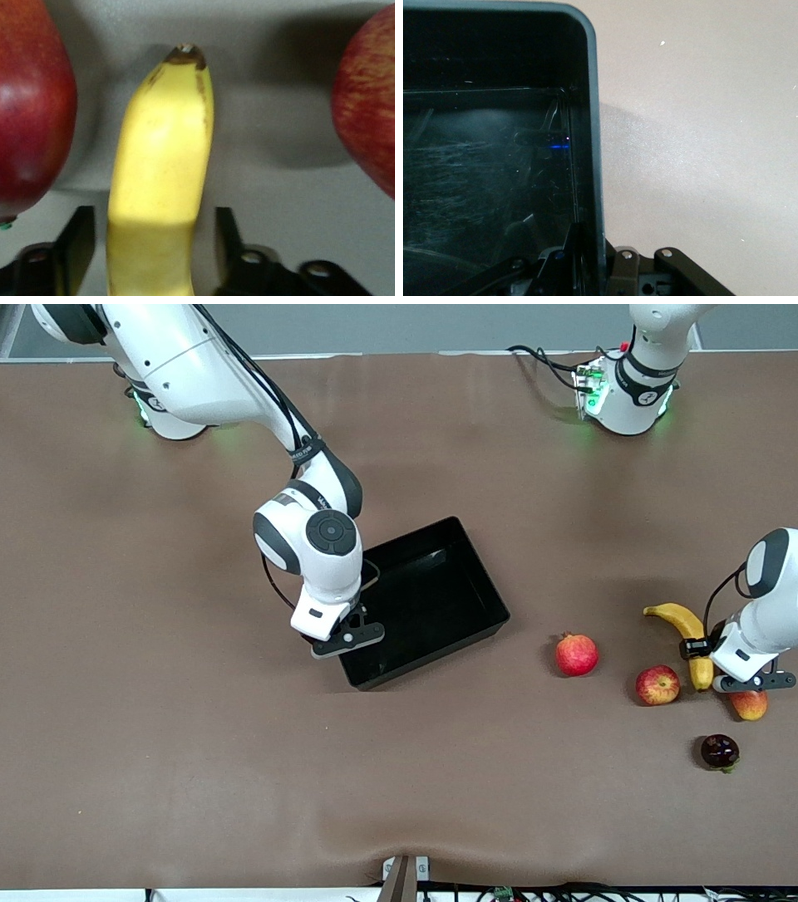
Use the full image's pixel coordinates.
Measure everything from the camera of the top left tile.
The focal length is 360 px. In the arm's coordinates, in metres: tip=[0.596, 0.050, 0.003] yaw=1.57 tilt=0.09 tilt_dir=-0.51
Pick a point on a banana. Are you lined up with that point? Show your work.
Banana: at (159, 191)
Where the gripper would land: (153, 237)
Error right in the picture ~ 0.007 m
Error up in the picture ~ 0.036 m
Picture right, in the arm's axes = (cos(yaw), sin(yaw)) = (cos(1.57), sin(1.57)) = (0.001, 1.000)
Picture up, in the arm's axes = (-sin(yaw), cos(yaw)) = (-1.000, 0.001)
Move = error right * picture right + error up * picture up = 0.007 * (0.001, 1.000) + 0.036 * (-1.000, 0.001) = (-0.036, 0.007) m
Goal = tip + move = (0.596, 0.050) + (-0.036, 0.007) = (0.560, 0.057) m
Length of the move = sqrt((-0.036)**2 + 0.007**2) = 0.037 m
Lined up (within 0.02 m)? 0.037 >= 0.02, so no
